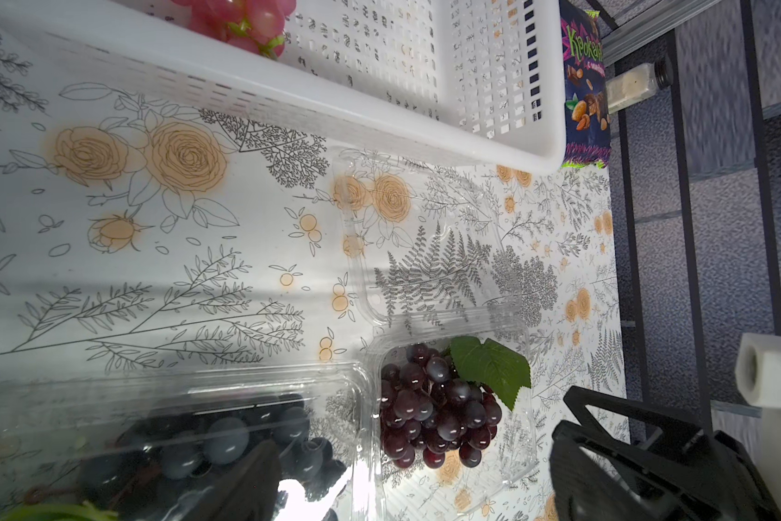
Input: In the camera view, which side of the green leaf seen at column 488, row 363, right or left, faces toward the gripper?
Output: Left.
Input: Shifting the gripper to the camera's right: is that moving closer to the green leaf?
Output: Yes.
